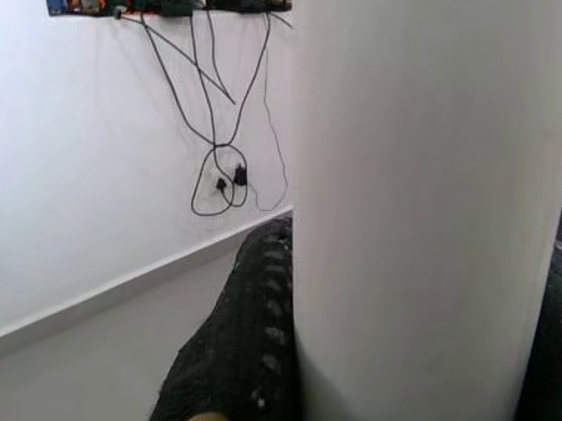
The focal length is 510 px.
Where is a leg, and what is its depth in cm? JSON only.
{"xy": [428, 193], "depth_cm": 5.3}
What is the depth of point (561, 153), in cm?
5.6
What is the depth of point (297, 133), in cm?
5.9
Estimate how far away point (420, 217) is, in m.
0.053
